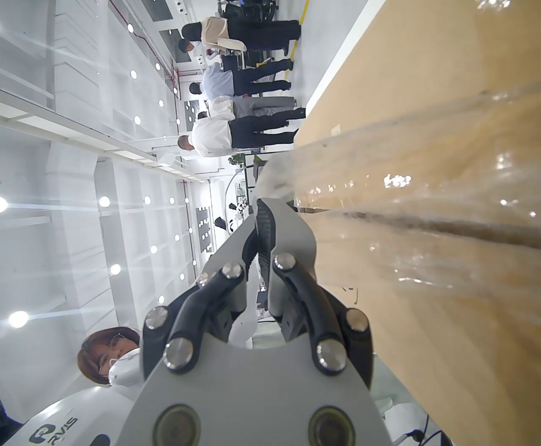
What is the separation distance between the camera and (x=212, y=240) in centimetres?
686.3

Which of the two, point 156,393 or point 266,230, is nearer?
point 156,393

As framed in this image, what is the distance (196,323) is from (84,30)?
5.82 m

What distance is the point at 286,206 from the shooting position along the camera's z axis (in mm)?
114

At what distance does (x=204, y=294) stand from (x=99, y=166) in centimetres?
524.8

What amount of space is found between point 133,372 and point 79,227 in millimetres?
4414

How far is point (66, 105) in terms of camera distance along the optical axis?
3.14 m

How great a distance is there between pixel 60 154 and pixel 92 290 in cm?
254.4

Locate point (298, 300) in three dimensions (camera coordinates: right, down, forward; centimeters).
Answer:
(1.3, 3.2, 7.5)

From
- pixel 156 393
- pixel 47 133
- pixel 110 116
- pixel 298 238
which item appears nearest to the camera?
pixel 156 393

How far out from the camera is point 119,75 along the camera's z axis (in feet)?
13.79

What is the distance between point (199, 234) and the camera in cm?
689.5

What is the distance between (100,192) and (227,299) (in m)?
5.17

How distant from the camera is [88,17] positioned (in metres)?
3.37

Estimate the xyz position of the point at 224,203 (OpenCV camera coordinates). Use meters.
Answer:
(-1.326, -0.385, 6.683)

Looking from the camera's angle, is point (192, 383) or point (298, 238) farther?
point (298, 238)

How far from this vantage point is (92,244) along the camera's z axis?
3783 mm

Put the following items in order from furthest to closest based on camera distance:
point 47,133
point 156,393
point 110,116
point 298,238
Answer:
1. point 110,116
2. point 47,133
3. point 298,238
4. point 156,393

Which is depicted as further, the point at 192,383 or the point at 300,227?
the point at 300,227

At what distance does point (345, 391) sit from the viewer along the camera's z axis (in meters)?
0.05

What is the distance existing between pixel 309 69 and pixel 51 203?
14.256 ft

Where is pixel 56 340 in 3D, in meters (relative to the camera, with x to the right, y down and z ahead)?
(-3.320, 2.008, 2.928)

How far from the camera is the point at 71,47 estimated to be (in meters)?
3.13
